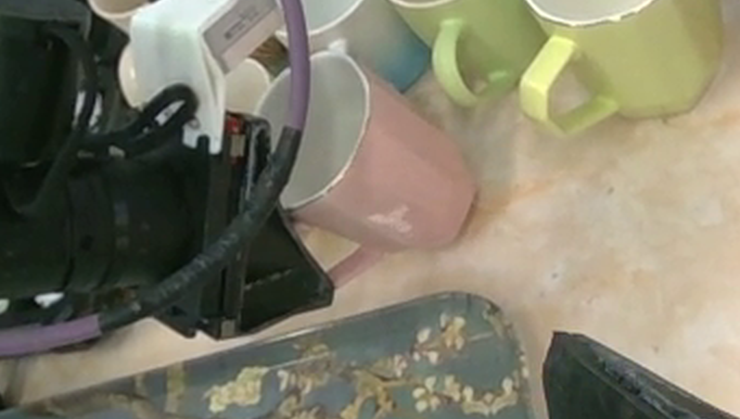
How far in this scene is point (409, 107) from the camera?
0.465 meters

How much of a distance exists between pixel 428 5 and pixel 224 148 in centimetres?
15.8

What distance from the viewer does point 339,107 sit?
1.498 ft

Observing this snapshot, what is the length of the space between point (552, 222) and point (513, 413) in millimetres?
107

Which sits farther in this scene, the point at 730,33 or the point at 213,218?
the point at 730,33

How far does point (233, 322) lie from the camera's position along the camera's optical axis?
1.320 ft

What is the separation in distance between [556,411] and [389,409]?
1.226 feet

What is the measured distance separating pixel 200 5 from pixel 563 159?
0.787 feet

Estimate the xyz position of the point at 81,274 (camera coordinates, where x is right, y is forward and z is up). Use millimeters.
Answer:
(-113, 358, -25)

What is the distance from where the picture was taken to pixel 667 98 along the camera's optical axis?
1.602 ft

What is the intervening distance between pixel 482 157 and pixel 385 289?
0.316 ft

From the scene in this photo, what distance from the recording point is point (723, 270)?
0.466 m

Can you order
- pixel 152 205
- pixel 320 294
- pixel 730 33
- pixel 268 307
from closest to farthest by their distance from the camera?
1. pixel 152 205
2. pixel 268 307
3. pixel 320 294
4. pixel 730 33

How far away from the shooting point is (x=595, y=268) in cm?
49.8

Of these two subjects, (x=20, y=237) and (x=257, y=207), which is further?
(x=257, y=207)

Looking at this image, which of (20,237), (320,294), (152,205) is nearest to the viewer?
(20,237)

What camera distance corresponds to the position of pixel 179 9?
0.385m

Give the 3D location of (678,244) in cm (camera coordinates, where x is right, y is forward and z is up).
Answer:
(15.3, 48.3, -1.7)

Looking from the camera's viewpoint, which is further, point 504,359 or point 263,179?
point 504,359

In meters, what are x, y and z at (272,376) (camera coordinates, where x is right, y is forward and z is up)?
(-0.060, 0.560, -0.100)

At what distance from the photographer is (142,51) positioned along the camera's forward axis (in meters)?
0.398

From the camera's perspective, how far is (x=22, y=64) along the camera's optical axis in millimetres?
309

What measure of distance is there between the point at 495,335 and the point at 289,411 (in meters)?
0.129
